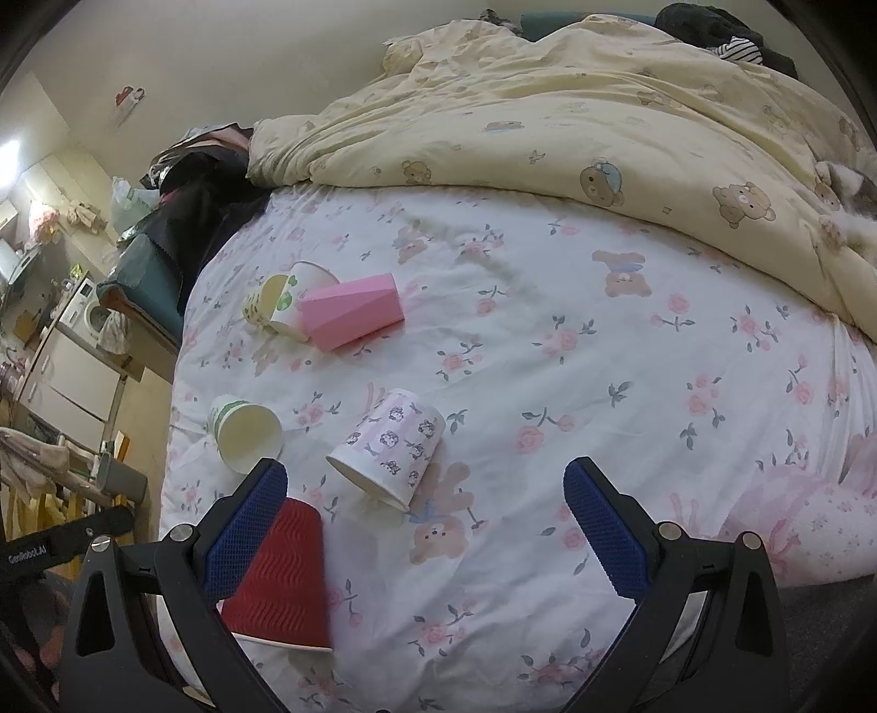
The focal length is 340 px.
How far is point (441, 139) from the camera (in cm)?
40.6
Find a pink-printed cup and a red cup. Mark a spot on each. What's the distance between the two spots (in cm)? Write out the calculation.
Pink-printed cup: at (385, 456), depth ≈ 21.0 cm
Red cup: at (278, 605), depth ≈ 17.2 cm
Difference across the image ≈ 12.9 cm
Depth difference = 21.0 - 17.2 = 3.8 cm
Straight-line distance = √(difference across the image² + depth difference²) = √(12.9² + 3.8²) = 13.4 cm
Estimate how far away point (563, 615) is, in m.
0.150
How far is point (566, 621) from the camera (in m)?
0.147
